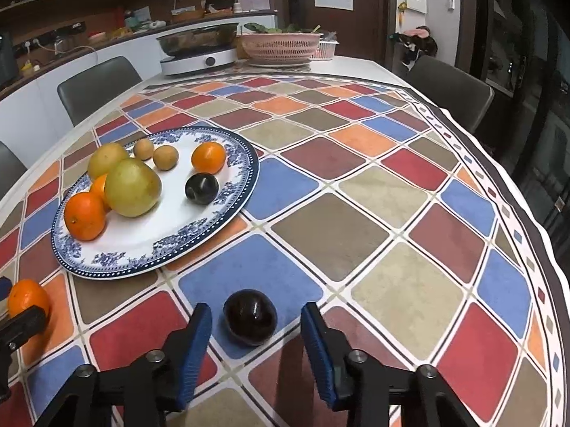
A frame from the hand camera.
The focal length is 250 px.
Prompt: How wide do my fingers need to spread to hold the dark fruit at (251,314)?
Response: around 2.9 centimeters

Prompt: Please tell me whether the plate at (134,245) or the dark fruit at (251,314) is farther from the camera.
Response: the plate

